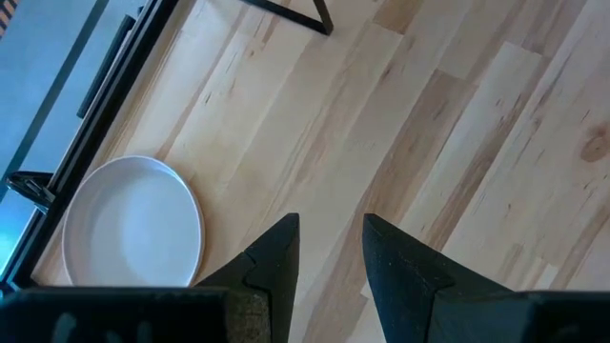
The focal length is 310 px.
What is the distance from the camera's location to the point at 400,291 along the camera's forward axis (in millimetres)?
74

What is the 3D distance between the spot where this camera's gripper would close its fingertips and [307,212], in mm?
211

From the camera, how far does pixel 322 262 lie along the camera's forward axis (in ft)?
1.018

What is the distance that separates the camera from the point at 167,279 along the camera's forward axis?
34.7 cm

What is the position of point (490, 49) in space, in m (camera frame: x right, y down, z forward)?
(0.177, -0.120, 0.295)

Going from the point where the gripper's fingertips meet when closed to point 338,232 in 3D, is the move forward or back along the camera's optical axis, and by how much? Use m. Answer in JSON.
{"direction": "forward", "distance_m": 0.200}

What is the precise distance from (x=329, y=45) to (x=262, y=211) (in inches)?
7.62

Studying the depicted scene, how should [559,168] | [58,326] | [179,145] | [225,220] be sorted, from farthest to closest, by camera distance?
1. [179,145]
2. [225,220]
3. [559,168]
4. [58,326]

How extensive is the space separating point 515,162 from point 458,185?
0.173ft

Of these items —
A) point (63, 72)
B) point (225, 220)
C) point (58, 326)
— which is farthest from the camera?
point (63, 72)

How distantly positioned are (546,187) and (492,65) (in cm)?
12.3

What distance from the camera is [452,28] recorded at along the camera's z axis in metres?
0.305

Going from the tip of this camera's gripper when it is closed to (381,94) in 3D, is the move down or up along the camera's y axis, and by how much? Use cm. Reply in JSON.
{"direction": "up", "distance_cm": 10.0}

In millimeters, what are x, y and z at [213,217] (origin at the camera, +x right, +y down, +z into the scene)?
(-105, 49, 344)

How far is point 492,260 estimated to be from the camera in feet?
0.904

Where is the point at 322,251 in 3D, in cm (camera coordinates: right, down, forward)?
(1.6, 7.8, 31.2)

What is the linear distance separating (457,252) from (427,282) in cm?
25.4

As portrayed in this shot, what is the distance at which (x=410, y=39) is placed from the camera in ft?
1.029

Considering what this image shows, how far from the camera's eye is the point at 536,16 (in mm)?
288

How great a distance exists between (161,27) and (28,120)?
68.57 inches

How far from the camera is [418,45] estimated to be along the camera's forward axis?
31.1 cm

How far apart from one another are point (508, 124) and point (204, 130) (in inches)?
12.39

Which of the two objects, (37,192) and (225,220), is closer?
(225,220)

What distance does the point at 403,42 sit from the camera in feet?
1.033

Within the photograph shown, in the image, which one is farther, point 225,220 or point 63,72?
point 63,72

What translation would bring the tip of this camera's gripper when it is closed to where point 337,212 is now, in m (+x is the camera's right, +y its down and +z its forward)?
(0.021, 0.020, 0.203)
